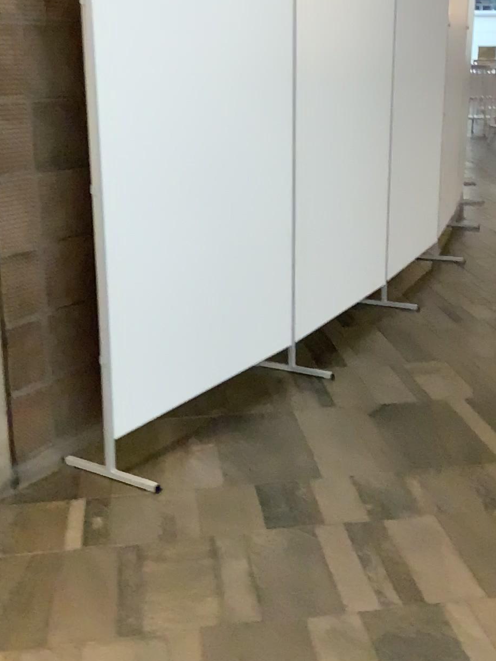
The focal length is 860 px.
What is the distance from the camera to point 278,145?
3.73 metres

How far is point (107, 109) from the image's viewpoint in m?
2.83

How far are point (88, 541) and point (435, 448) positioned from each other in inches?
53.3

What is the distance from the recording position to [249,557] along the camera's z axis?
2668mm

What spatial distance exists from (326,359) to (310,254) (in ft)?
1.71

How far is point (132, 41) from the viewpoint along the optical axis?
2.85 m

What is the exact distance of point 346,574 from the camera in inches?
101

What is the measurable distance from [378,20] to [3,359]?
9.27ft

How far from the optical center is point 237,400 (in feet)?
12.6

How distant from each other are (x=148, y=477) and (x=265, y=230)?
47.5 inches

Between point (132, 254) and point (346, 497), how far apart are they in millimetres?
1126

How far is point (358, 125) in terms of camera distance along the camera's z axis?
14.6ft

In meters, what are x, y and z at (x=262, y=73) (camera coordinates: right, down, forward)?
(0.06, -1.07, 3.53)

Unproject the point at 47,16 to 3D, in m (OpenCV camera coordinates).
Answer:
(-0.68, -1.07, 2.89)

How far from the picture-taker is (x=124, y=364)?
316cm

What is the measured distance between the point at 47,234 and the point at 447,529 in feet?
5.55

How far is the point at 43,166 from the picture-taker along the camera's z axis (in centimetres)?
300

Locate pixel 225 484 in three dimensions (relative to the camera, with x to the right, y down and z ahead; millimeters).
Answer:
(-78, 543, 3104)
